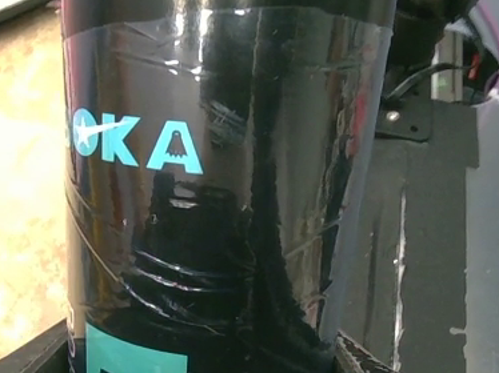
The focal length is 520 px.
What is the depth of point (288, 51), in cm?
7.8
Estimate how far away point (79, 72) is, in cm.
8.9
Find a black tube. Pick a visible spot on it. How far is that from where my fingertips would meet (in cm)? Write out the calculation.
Where the fingertips would meet: pixel (199, 330), depth ≈ 14.8 cm
Black tube: pixel (224, 47), depth ≈ 7.7 cm
Forward = object depth - fingertip depth = 7.7 - 14.8 = -7.1 cm
Right of the fingertips ≈ 0.8 cm
Down from the fingertips ≈ -5.4 cm
Distance = sqrt(forward^2 + right^2 + down^2) = sqrt((-7.1)^2 + 0.8^2 + (-5.4)^2) = 9.0 cm
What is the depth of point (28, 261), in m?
0.37
